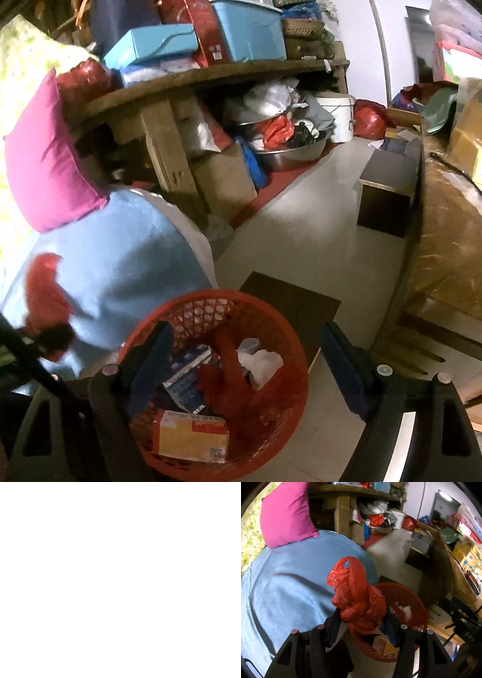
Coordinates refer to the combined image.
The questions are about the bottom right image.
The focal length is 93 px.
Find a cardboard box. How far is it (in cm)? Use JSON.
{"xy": [380, 644], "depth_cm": 19.9}
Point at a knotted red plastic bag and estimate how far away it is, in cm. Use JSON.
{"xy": [358, 601], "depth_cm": 9.4}
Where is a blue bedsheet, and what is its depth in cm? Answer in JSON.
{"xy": [286, 587], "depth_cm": 18.4}
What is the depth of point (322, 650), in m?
0.05
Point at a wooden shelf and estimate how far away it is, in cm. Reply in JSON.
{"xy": [343, 512], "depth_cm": 43.2}
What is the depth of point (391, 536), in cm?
118.3
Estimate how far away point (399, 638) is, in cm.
6.6
